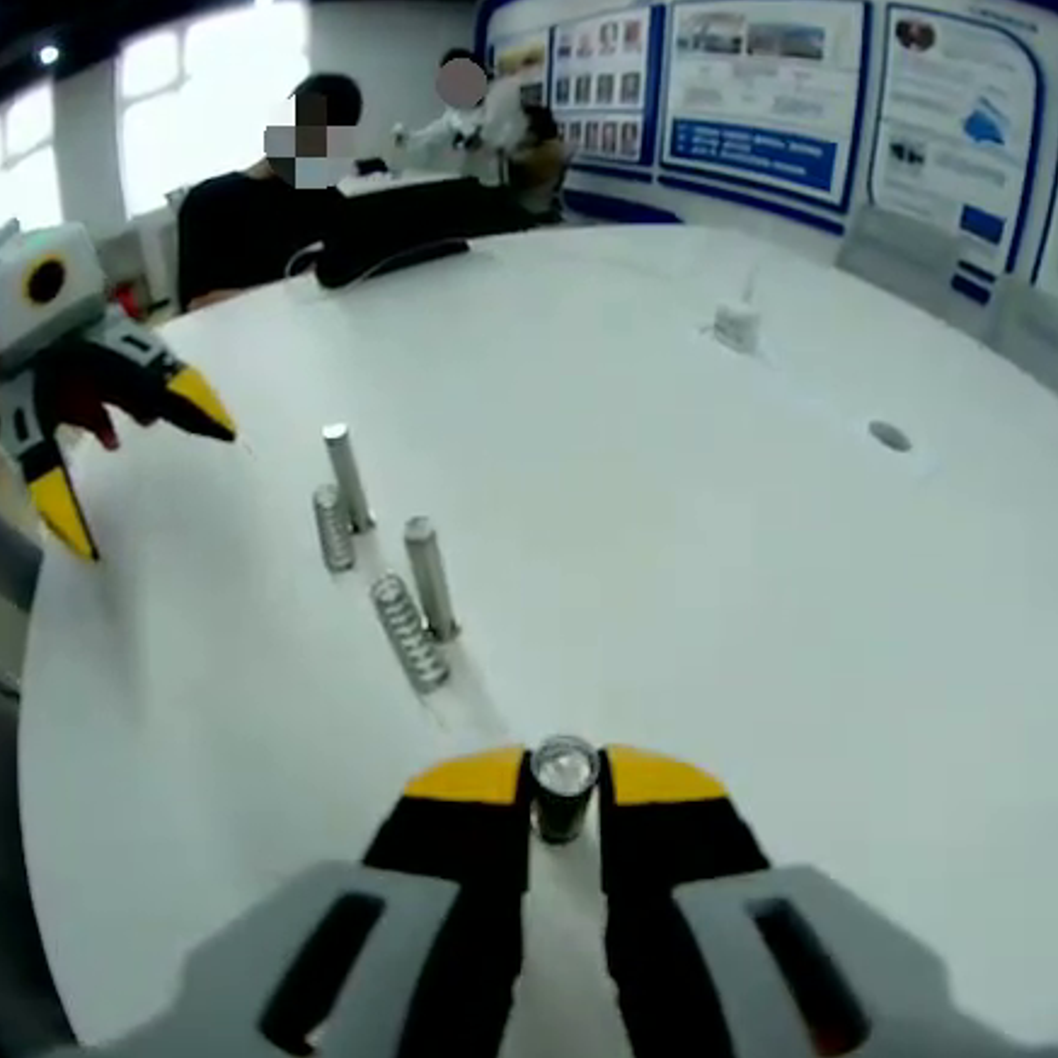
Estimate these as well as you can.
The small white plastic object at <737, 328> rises 3.9 centimeters from the work surface.
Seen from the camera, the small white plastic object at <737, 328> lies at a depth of 41.0 centimeters.
